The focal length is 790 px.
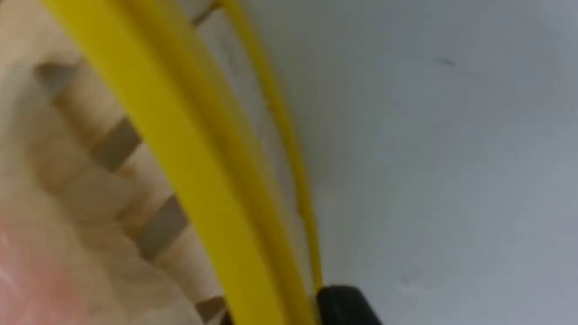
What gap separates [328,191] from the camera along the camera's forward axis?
0.144 m

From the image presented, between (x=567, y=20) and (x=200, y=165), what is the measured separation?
8.1 cm

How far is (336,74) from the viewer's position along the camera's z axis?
0.136 m

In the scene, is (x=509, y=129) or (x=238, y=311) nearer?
(x=238, y=311)

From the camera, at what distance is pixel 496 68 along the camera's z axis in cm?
13.3

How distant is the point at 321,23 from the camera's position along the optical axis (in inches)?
5.22

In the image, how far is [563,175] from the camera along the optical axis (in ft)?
0.459

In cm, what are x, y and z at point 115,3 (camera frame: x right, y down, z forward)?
(-1.5, -1.4, 6.8)

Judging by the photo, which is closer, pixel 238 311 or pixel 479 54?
pixel 238 311

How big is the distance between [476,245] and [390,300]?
0.76 inches

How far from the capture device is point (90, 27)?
0.223 ft

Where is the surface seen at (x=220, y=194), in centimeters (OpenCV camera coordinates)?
(-0.7, 0.3, 7.4)

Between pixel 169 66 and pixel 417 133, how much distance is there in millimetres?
76

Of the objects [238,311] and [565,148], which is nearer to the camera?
[238,311]

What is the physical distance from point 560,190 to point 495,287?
0.072 ft

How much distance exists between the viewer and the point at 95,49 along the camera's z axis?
2.71 inches

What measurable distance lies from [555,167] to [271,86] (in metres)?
0.052

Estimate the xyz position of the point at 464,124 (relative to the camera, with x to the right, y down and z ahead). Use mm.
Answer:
(31, -7, 138)

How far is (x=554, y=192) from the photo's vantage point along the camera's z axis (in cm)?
14.1

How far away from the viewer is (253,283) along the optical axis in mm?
79

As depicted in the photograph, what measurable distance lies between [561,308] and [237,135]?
0.097 m
